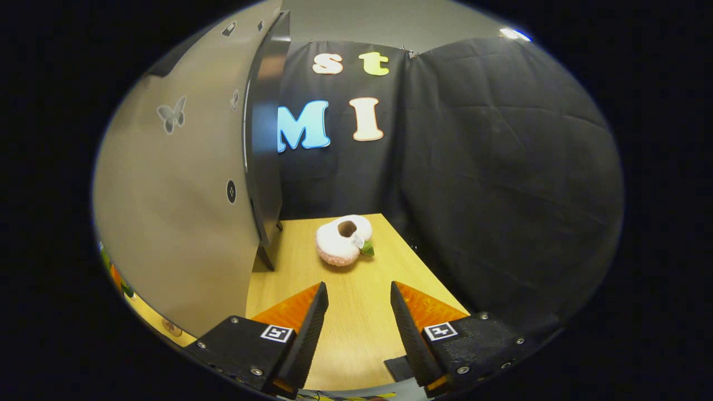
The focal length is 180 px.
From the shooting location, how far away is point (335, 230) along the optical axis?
19.41 inches

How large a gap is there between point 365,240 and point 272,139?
488 mm

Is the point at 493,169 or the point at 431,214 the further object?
the point at 431,214

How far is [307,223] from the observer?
2.371 feet

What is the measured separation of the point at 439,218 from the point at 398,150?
18.64 inches

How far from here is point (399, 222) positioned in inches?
41.42

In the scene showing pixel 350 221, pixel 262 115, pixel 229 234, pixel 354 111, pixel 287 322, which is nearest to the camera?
pixel 287 322

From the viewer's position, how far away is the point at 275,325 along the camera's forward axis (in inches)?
2.79

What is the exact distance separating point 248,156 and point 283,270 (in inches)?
14.32

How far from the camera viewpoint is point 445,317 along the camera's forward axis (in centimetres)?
7.7

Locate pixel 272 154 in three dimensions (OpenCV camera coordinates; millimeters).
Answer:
(-283, -191, 518)

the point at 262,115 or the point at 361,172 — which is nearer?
the point at 262,115

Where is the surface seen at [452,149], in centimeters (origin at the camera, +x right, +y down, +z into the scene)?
(44.1, -29.0, 69.1)

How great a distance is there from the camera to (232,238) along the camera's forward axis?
0.226 meters

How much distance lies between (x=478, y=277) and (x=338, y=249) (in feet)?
2.343

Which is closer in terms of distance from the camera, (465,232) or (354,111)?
(465,232)

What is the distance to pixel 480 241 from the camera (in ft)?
2.074

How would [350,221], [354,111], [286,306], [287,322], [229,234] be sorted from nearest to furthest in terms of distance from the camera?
[287,322], [286,306], [229,234], [350,221], [354,111]

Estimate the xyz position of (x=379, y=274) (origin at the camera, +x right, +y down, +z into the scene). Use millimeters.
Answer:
(63, 225, 462)

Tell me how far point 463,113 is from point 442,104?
13.3cm

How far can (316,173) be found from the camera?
833mm

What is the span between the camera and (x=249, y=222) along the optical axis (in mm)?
330

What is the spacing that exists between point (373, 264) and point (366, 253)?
45 mm
